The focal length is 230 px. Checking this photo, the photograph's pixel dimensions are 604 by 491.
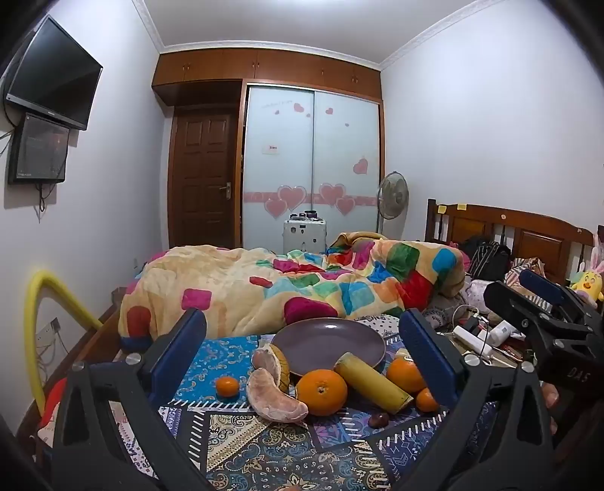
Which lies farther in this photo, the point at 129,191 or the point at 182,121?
the point at 182,121

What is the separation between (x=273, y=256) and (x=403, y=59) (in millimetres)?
2380

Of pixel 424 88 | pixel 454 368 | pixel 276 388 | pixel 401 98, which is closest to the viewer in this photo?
pixel 454 368

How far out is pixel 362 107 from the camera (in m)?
2.21

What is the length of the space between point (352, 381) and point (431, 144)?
198.9cm

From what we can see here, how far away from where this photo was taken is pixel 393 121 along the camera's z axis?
2105mm

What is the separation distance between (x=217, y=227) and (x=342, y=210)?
1486 millimetres

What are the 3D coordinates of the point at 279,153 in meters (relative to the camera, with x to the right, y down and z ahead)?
(-0.233, -0.879, 2.144)

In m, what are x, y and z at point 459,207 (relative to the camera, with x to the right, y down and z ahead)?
(1.128, -0.262, 1.383)

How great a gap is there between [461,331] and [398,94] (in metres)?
2.31

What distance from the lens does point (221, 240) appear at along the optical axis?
8.890 ft

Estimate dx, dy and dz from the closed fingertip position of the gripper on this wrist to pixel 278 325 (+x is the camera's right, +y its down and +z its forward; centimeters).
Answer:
(-6.5, 18.2, 45.4)

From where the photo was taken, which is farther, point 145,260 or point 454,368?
point 145,260

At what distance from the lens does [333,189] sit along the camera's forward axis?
2.31 metres

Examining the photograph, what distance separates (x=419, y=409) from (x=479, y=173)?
5.198 feet

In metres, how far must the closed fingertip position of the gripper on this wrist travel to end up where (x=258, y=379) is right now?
0.21

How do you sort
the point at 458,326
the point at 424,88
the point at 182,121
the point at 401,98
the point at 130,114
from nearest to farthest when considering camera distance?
the point at 458,326
the point at 130,114
the point at 424,88
the point at 401,98
the point at 182,121

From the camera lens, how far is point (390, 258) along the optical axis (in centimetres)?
90.9

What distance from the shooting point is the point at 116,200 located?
1389mm

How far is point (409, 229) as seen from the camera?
2034 mm

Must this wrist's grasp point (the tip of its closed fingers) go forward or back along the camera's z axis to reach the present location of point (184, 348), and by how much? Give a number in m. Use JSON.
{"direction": "back", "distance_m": 0.045}

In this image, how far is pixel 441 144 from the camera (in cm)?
150.2

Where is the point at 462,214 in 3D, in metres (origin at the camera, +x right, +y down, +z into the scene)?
(1.133, -0.205, 1.357)

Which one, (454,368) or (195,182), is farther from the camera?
(195,182)

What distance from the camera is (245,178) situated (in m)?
2.12

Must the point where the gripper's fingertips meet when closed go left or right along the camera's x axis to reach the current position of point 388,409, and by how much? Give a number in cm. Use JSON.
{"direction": "right", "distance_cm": 10.4}

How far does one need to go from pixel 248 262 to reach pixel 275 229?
49.74 inches
